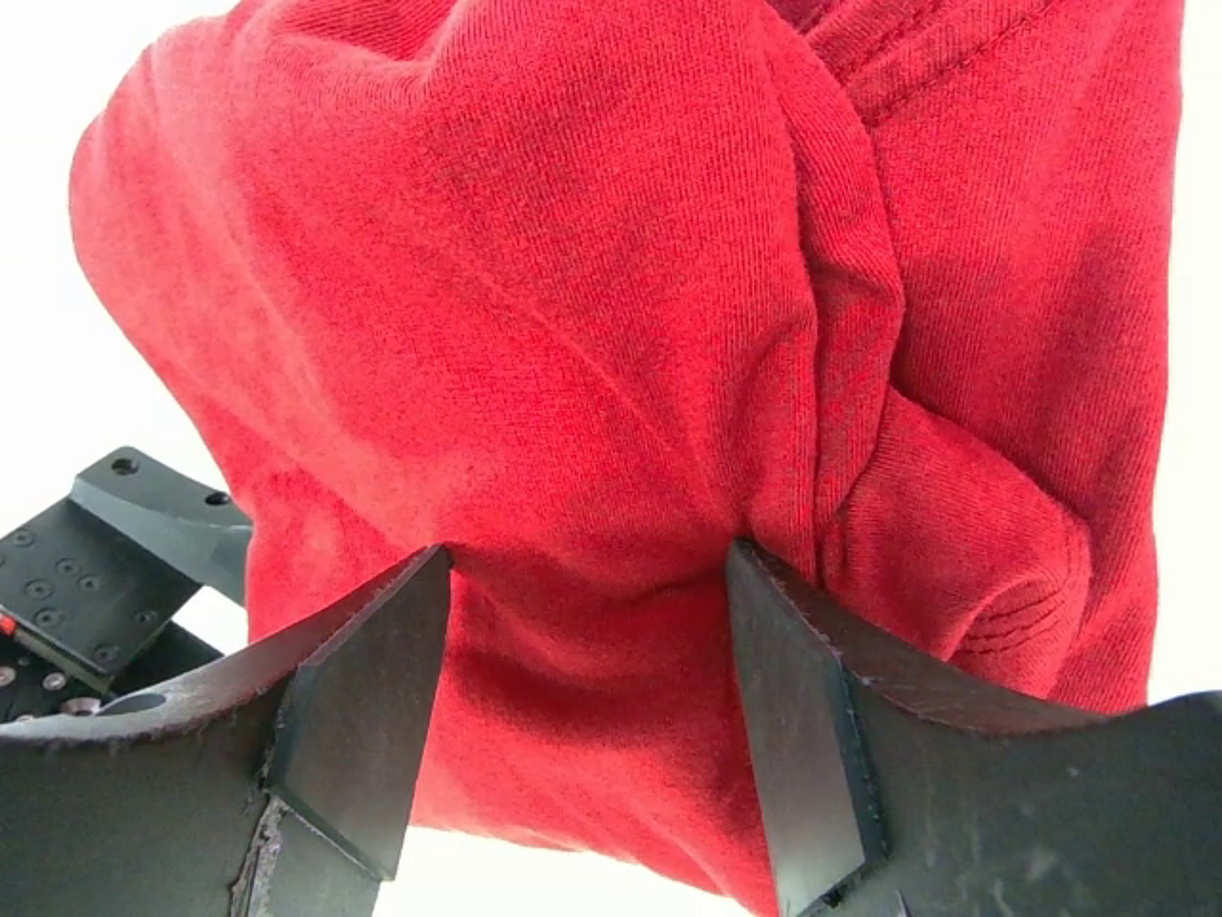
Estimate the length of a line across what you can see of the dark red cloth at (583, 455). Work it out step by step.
Physical size: about 19.2 cm
Endpoints: (216, 455), (1156, 455)
Size in pixels = 1156 - 216 = 940 px
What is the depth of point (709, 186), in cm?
10.5
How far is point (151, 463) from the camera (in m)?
0.244
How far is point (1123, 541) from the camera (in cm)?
11.8
